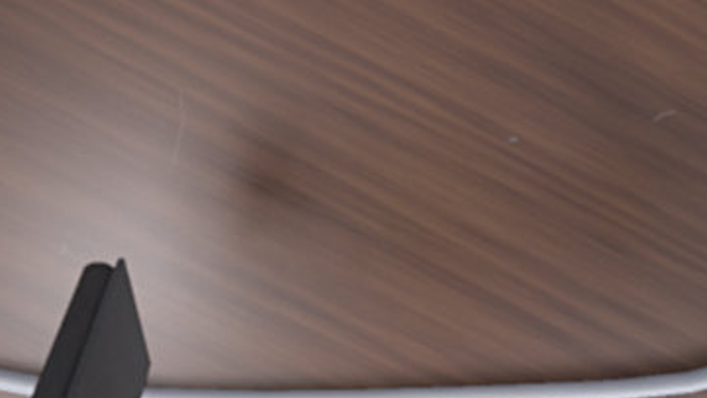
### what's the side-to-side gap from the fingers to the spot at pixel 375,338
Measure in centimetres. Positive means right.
-1.2

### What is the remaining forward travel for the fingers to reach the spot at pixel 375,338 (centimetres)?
2.3

